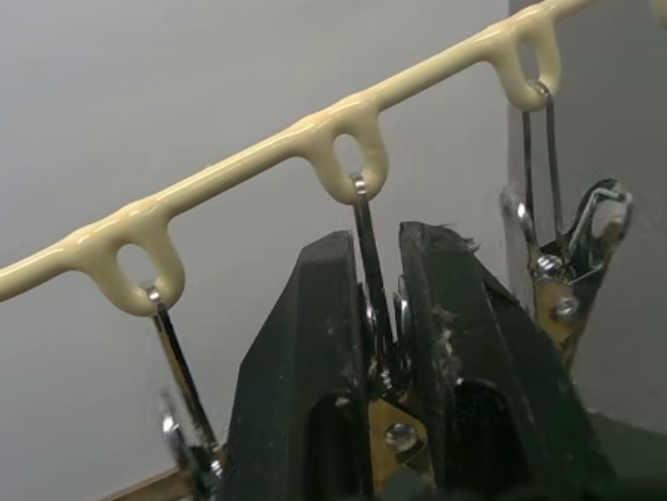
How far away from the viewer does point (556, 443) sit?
about 2.4 inches
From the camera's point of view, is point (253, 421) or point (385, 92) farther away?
point (385, 92)
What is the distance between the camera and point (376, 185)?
about 4.3 inches
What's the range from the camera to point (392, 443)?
about 3.7 inches
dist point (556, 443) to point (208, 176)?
about 2.7 inches
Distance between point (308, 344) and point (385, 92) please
about 2.2 inches
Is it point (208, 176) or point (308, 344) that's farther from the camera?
point (208, 176)
